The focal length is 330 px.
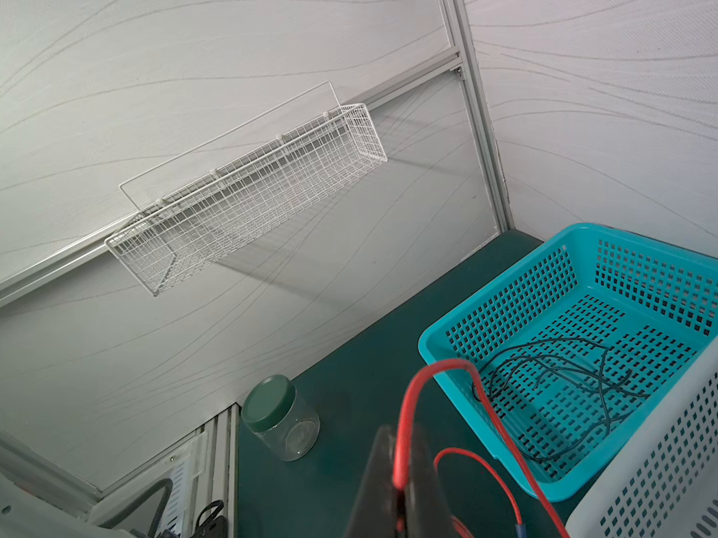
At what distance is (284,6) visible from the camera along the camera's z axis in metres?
0.53

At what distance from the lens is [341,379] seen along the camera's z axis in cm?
66.6

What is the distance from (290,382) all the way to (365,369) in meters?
0.16

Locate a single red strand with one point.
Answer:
(404, 415)

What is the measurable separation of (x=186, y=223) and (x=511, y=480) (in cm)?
59.9

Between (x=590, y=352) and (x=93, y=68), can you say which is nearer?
(x=590, y=352)

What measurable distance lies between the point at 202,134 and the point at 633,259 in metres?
0.69

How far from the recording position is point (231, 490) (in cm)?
59.4

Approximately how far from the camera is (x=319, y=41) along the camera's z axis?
55.7 cm

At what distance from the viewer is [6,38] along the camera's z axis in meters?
0.47

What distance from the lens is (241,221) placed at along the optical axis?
24.48 inches

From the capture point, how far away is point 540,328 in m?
0.53

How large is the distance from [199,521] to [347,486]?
0.809 ft

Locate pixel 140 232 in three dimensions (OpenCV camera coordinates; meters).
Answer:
(-0.327, -0.054, 0.552)

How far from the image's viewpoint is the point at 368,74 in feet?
1.95

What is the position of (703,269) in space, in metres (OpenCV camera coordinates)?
(0.429, 0.002, 0.362)

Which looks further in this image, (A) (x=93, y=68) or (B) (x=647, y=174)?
(A) (x=93, y=68)

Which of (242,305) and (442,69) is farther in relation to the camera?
(242,305)
